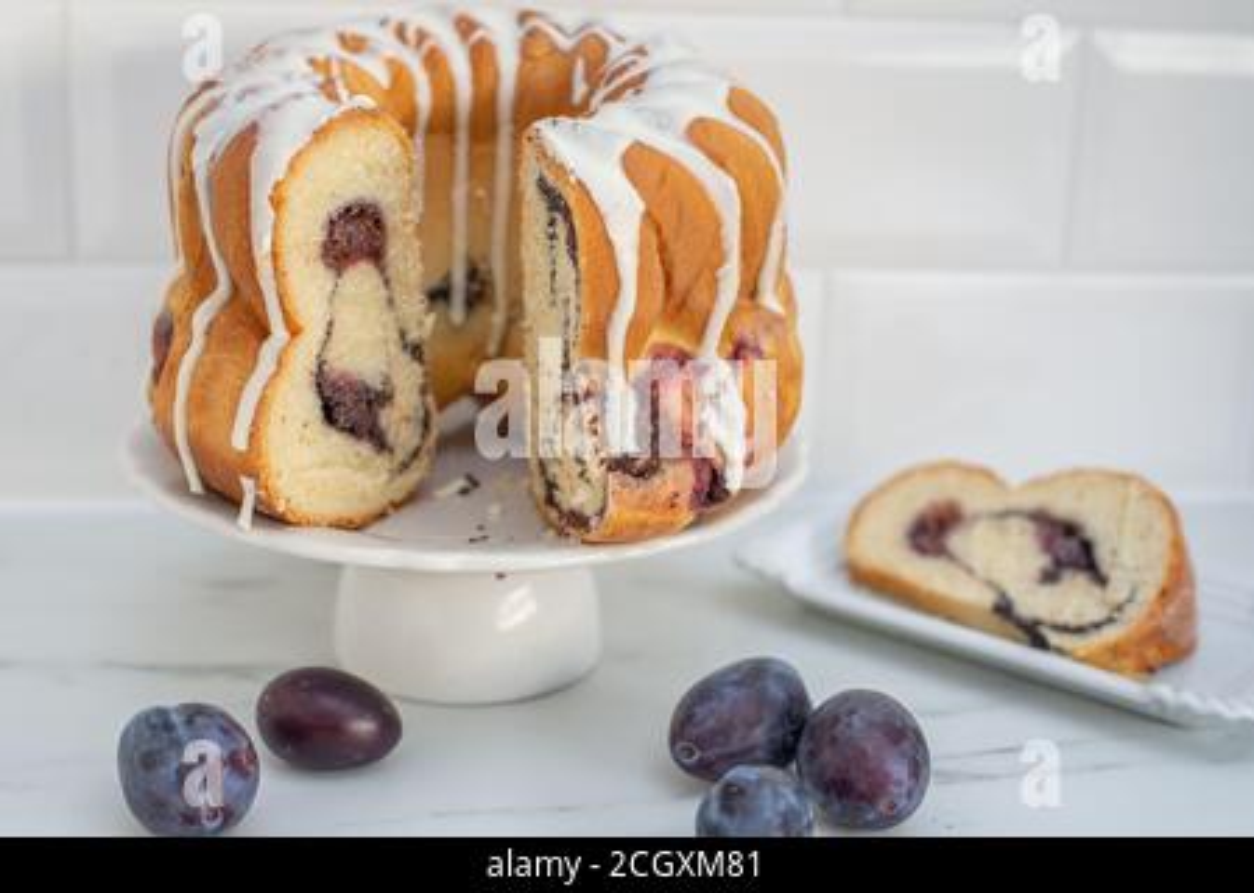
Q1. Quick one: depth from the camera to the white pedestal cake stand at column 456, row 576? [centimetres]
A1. 91.3 centimetres.

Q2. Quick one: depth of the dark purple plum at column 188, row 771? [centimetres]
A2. 80.8 centimetres.

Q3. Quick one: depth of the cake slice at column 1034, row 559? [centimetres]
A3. 98.3 centimetres.

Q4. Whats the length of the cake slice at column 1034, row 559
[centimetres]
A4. I'd put the cake slice at column 1034, row 559 at 13.1 centimetres.

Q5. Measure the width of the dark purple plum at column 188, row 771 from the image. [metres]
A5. Close to 0.043 metres.

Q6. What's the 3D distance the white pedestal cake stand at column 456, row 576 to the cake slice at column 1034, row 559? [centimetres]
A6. I get 22.3 centimetres.

